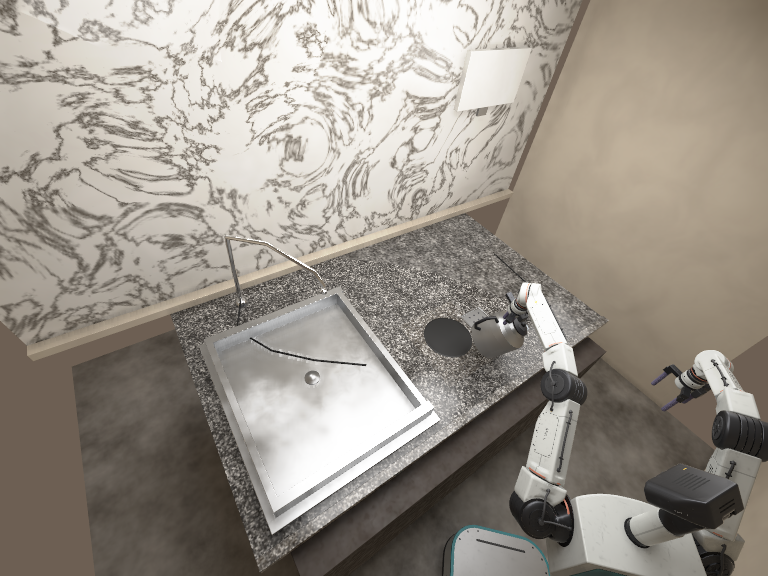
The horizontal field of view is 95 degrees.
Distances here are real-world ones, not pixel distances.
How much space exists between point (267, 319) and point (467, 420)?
104.9 centimetres

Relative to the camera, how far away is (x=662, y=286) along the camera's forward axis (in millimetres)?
2446

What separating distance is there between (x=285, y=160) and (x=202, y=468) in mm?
1867

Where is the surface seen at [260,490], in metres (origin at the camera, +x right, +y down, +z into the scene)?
(-0.447, 0.733, 1.276)

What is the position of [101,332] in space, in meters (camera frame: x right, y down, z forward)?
(-1.321, 0.208, 1.649)

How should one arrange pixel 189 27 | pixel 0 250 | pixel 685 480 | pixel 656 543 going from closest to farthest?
1. pixel 685 480
2. pixel 656 543
3. pixel 189 27
4. pixel 0 250

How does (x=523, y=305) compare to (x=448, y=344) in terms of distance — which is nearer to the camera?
(x=523, y=305)

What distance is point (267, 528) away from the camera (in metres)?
1.22

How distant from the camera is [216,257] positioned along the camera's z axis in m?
1.81

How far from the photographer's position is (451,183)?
251.7 cm

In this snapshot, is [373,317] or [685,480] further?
[373,317]

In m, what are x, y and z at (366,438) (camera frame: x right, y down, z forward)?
(-0.072, 0.622, 1.456)

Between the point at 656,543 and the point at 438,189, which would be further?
the point at 438,189

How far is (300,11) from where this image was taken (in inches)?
52.48

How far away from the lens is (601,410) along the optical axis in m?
2.68

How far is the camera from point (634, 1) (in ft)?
6.73

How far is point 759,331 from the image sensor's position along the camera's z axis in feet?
6.89

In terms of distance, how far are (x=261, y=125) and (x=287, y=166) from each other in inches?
9.03

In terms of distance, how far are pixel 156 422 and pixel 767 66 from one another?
3.93m

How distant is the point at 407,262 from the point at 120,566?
221.9 centimetres

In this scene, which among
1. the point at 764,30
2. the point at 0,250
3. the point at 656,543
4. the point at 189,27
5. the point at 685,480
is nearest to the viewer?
the point at 685,480

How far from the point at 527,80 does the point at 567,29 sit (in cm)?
35.0

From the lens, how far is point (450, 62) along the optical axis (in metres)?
1.86
